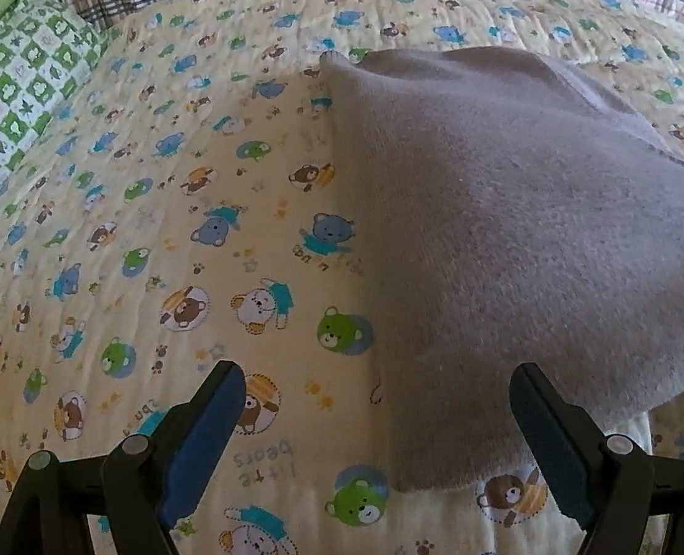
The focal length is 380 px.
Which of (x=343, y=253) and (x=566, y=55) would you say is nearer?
(x=343, y=253)

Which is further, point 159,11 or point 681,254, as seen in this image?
point 159,11

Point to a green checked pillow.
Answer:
(8,89)

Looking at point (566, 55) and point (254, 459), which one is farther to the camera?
point (566, 55)

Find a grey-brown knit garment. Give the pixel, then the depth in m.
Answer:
(515, 231), 0.140 m

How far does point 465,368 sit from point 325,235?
0.400ft

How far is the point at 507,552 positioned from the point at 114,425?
0.654 ft

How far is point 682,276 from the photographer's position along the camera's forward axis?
0.123 m

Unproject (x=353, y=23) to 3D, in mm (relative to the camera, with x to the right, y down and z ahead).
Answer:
(6, -283, 358)

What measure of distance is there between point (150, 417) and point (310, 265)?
12.2 cm

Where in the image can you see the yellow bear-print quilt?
[151,243]

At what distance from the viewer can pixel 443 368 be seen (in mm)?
131

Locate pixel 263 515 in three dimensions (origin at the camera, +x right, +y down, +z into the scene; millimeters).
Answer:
(-36, 103, 139)

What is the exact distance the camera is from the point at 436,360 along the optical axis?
5.23 inches

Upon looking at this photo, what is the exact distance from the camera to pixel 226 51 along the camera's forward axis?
377mm

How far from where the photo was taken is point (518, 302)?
0.130 metres

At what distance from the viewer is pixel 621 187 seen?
0.146m

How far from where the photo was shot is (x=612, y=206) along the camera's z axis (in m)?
0.141

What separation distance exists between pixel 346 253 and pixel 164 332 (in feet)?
0.374

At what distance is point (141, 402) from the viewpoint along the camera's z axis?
0.174 metres
